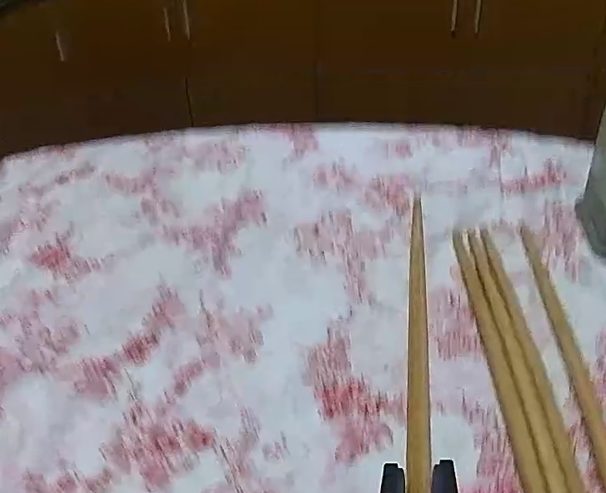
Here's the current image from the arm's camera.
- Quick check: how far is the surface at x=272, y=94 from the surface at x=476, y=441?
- 54.0 inches
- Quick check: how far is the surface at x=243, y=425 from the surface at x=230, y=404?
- 0.4 inches
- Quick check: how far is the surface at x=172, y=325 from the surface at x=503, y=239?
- 6.4 inches
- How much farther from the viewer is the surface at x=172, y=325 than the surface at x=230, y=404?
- 1.4 inches
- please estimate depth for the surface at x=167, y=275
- 9.6 inches
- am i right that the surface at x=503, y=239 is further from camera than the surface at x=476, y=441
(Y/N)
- Y
